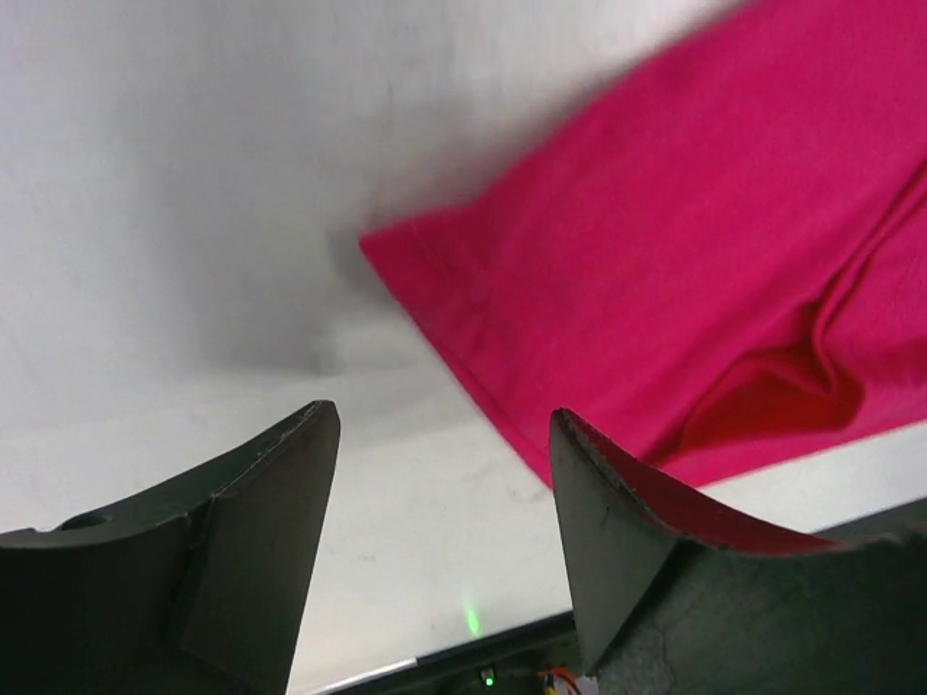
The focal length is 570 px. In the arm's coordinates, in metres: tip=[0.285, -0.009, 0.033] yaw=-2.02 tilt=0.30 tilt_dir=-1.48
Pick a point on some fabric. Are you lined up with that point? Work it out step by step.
Fabric: pixel (693, 274)
Where the gripper would land: (425, 363)
Offset right in the picture ≈ 0.079 m
Offset up in the picture ≈ 0.020 m
Picture right, in the arm's axes = (cos(yaw), sin(yaw)) = (cos(-2.02), sin(-2.02)) = (-0.434, -0.901)
Picture up, in the arm's axes = (-sin(yaw), cos(yaw)) = (0.901, -0.434)
Move = offset right * picture right + offset up * picture up = 0.079 * (-0.434, -0.901) + 0.020 * (0.901, -0.434) = (-0.016, -0.080) m
Target = tip + move = (0.285, -0.009) + (-0.016, -0.080) = (0.269, -0.089) m
Length of the move = sqrt((-0.016)^2 + (-0.080)^2) = 0.082 m
Lined up (within 0.02 m)? 0.082 >= 0.02, so no
